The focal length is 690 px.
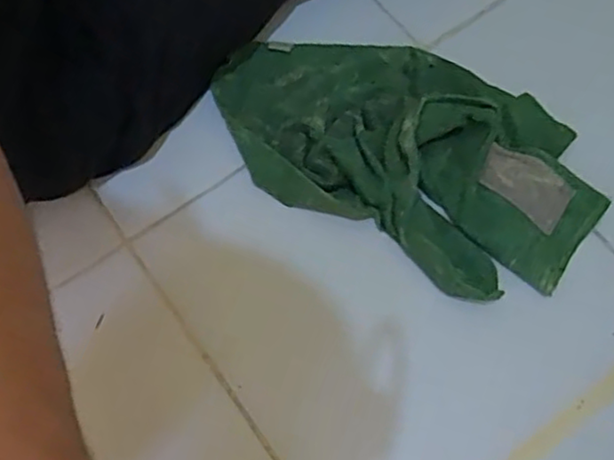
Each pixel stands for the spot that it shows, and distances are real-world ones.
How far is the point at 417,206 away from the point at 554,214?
0.100 metres

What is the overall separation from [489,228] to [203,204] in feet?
0.720

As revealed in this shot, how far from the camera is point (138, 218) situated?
533 millimetres

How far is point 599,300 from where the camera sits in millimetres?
516

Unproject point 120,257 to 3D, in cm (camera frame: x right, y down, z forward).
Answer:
(-14.2, 2.1, 52.1)

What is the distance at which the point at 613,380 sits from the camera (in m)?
0.481

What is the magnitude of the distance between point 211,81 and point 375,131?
14.7 centimetres

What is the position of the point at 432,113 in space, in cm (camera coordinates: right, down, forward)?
(9.5, -8.8, 52.4)

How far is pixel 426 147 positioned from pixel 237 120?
150mm

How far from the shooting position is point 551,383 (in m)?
0.522

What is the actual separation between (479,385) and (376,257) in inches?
4.98

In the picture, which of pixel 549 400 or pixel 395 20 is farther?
pixel 395 20

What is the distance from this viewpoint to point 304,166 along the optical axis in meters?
0.520

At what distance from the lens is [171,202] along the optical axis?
21.32 inches

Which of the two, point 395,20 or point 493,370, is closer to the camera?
point 493,370

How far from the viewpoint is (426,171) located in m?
0.530

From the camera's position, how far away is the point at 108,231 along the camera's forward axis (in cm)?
52.6

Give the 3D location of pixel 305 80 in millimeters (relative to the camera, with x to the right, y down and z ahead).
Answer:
(-2, -123, 566)

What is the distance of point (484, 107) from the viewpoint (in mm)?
514

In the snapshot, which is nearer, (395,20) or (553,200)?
(553,200)

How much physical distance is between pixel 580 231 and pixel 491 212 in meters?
0.070
